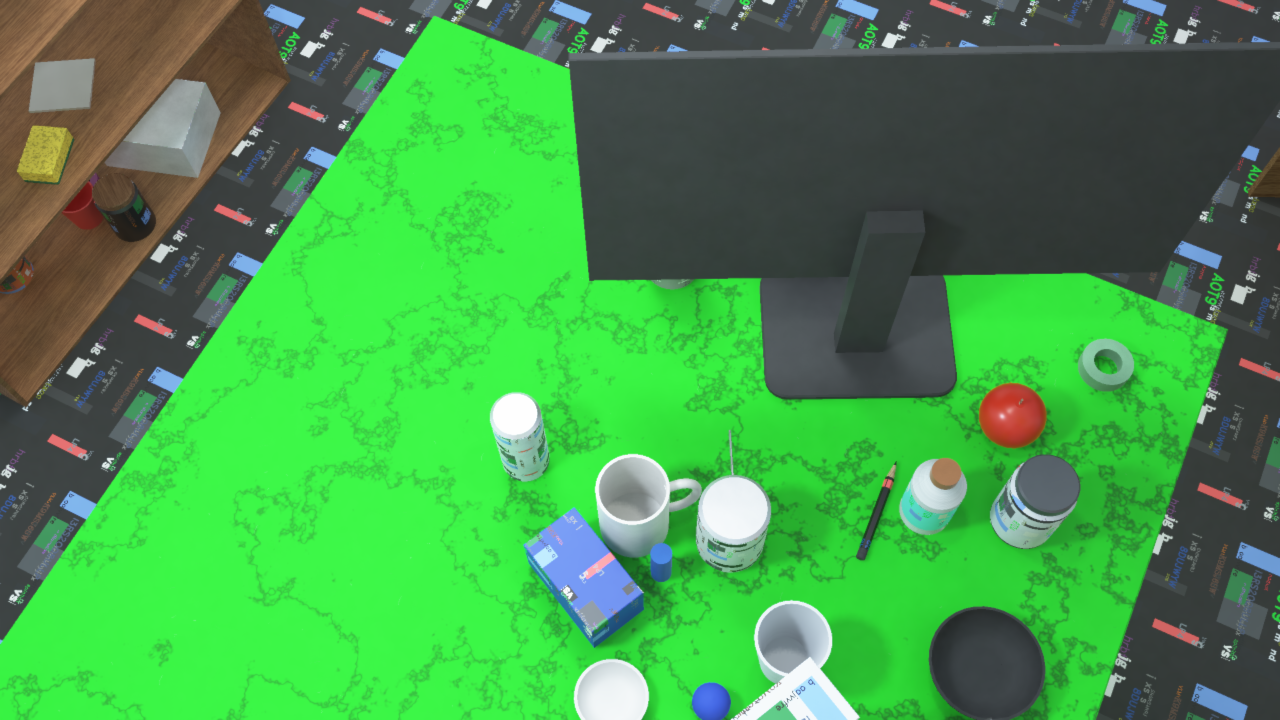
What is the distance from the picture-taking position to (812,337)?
5.131 feet

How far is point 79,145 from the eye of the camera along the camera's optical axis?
230.5 centimetres

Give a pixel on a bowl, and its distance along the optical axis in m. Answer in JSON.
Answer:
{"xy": [986, 663], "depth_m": 1.408}

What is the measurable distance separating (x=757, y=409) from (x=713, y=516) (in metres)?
0.206

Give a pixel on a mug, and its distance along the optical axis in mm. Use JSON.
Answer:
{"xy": [637, 500], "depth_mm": 1488}

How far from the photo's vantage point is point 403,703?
55.14 inches

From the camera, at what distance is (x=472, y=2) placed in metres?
2.788

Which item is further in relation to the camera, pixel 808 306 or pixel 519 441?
pixel 808 306

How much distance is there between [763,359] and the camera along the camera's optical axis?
1560mm

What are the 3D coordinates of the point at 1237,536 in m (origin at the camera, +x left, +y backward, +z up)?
(-1.012, -2.285, -0.299)

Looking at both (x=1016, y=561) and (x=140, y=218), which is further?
(x=140, y=218)

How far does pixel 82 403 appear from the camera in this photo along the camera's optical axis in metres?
2.412

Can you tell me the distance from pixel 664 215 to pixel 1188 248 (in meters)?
1.562

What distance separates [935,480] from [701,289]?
38.5 centimetres

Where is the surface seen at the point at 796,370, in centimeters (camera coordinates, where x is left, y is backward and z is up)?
(-17.9, -154.6, -1.2)

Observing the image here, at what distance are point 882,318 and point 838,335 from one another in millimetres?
67

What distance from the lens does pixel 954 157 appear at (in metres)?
1.240

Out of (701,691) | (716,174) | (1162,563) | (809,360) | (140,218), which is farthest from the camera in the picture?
(140,218)

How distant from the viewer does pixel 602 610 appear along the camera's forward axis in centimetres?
137.0
